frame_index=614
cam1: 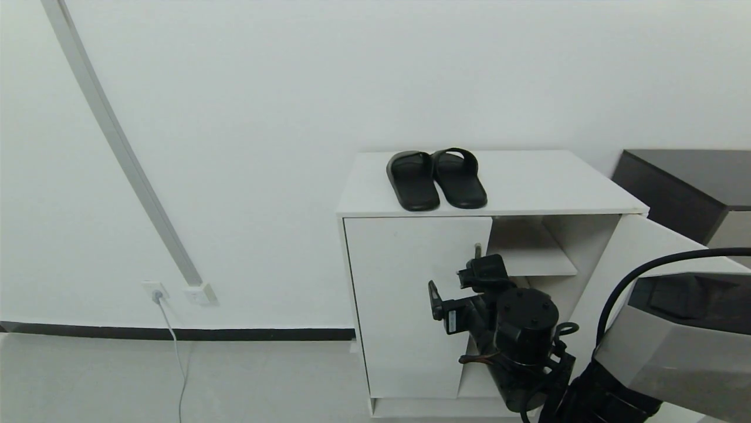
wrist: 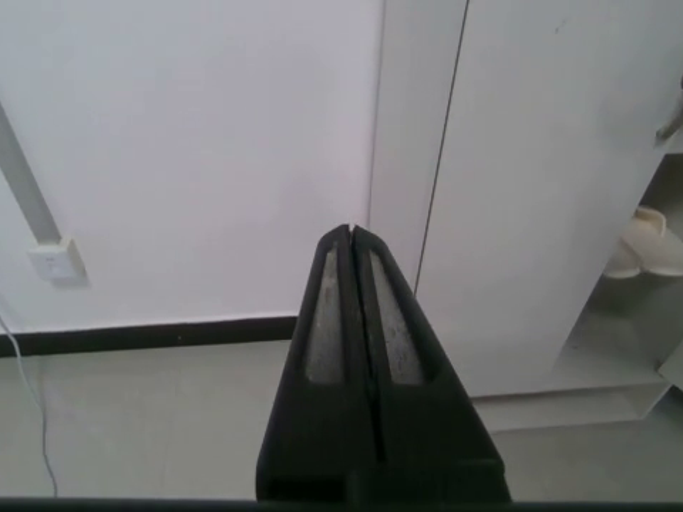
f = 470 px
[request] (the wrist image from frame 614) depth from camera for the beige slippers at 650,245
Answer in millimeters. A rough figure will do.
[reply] 758 mm
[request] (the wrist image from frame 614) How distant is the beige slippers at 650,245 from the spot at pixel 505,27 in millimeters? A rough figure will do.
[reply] 531 mm
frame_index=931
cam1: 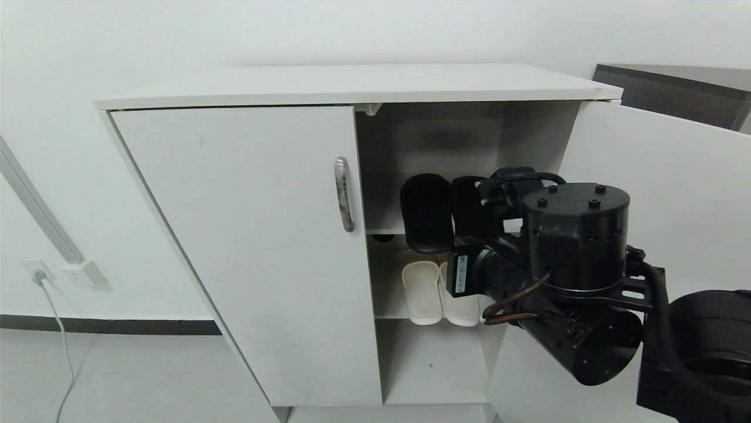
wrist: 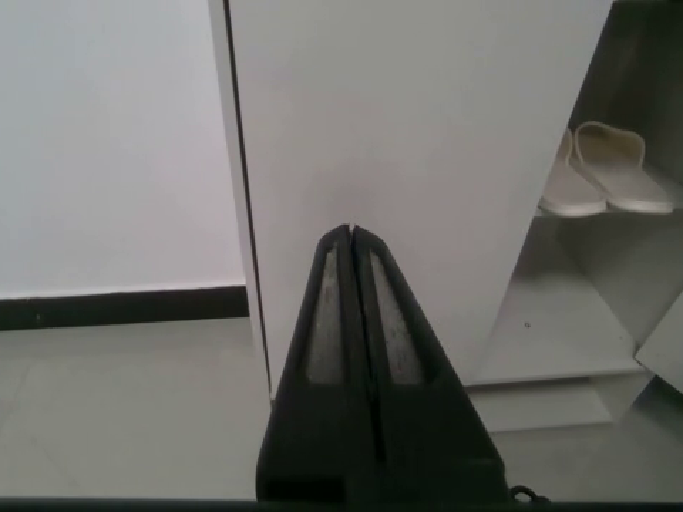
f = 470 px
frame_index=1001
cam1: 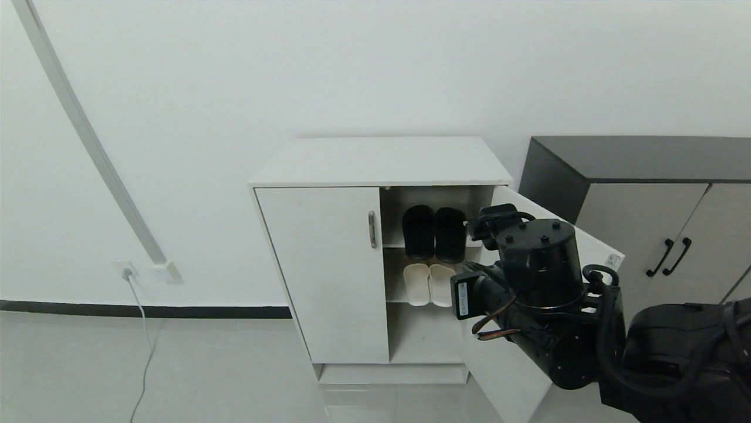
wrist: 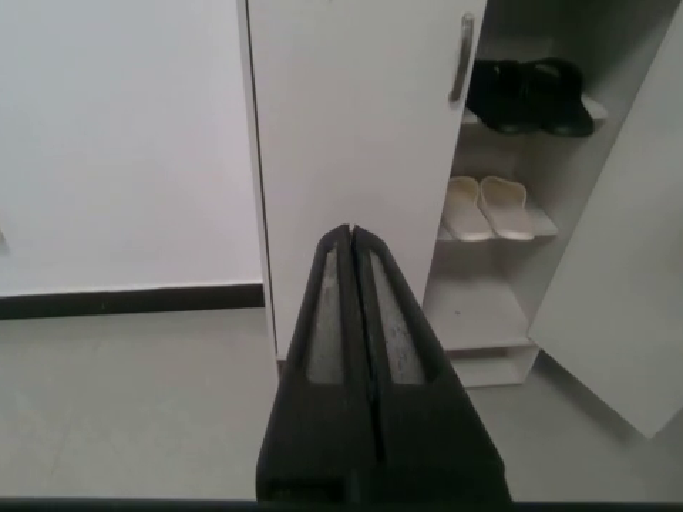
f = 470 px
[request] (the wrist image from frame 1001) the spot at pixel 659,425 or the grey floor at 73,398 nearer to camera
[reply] The spot at pixel 659,425
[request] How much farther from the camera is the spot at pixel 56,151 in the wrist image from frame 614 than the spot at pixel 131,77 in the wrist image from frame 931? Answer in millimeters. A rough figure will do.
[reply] 149 mm
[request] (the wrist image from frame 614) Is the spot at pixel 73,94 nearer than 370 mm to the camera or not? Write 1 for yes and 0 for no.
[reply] 0
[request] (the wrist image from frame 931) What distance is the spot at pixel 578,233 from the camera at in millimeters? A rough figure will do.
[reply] 734 mm
